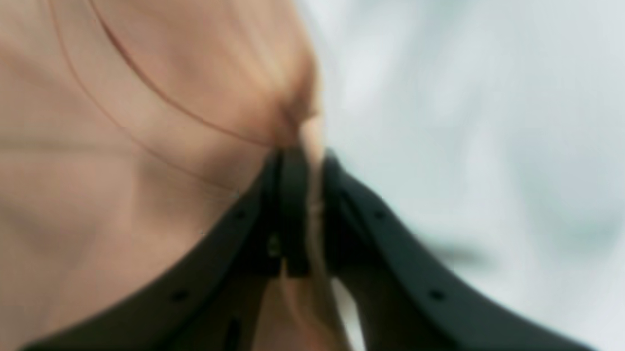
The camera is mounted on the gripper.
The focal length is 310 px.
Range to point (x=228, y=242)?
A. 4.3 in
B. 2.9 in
B.
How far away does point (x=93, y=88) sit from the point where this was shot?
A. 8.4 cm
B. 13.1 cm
B.
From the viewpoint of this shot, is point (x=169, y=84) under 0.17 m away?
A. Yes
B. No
A.
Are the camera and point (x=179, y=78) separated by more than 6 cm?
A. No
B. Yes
B.
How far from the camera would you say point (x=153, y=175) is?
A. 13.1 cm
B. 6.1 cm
A.
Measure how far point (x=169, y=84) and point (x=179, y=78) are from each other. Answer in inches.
0.2 in
